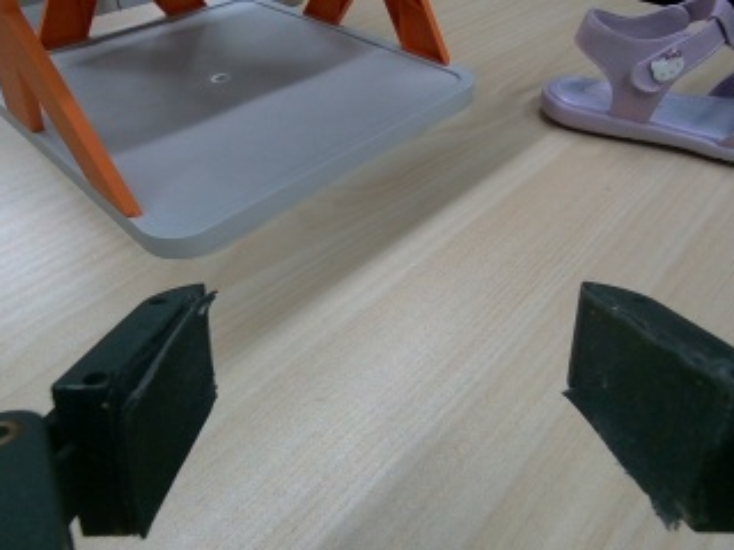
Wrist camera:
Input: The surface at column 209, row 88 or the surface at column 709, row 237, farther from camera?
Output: The farther one is the surface at column 209, row 88.
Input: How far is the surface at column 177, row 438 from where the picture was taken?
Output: Maybe 80 mm.
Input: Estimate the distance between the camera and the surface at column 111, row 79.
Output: That's 324 mm.
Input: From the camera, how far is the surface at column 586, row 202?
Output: Approximately 255 mm.
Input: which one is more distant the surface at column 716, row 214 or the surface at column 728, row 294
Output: Looks like the surface at column 716, row 214.
